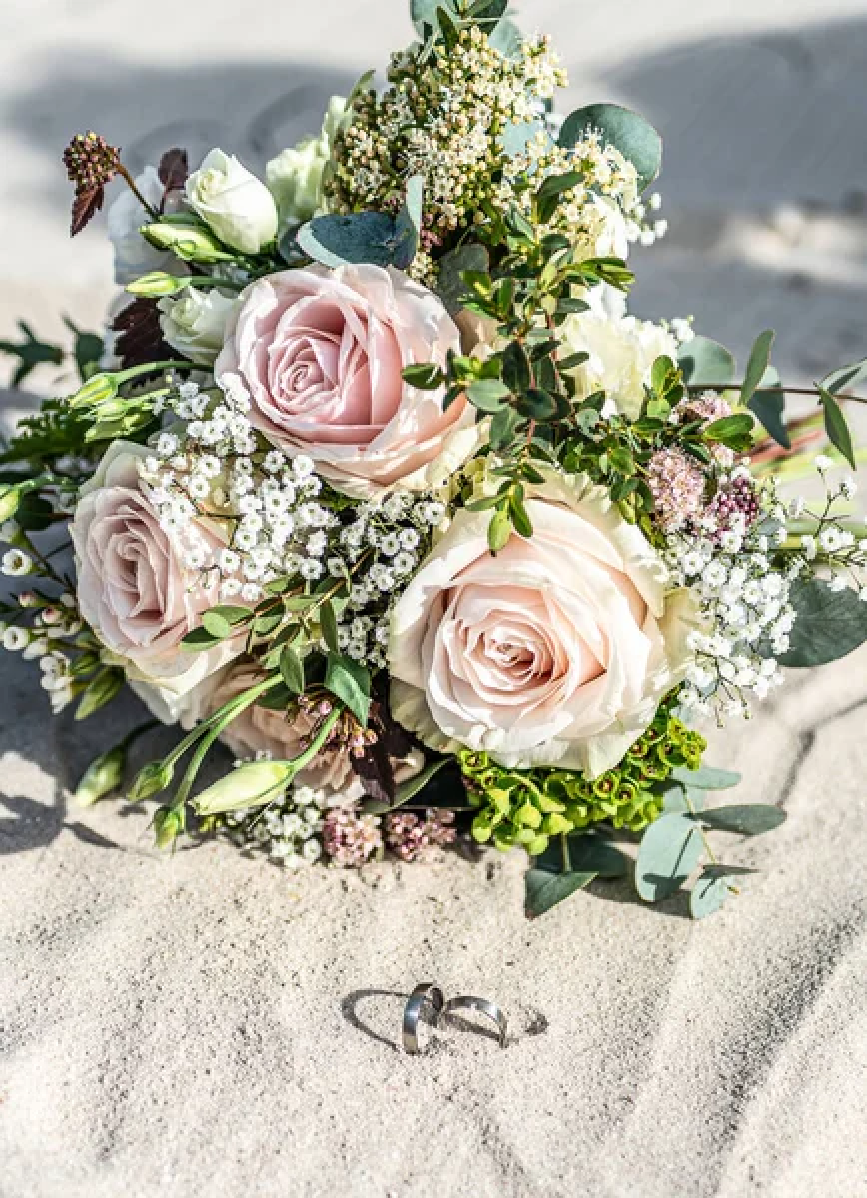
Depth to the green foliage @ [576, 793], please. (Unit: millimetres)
699 mm.
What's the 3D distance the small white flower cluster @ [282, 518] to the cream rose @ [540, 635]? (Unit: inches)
3.5 in.
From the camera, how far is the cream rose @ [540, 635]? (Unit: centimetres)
65.4 cm.
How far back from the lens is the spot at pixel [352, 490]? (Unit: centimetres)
65.9 cm.
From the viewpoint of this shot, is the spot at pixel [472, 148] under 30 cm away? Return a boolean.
False
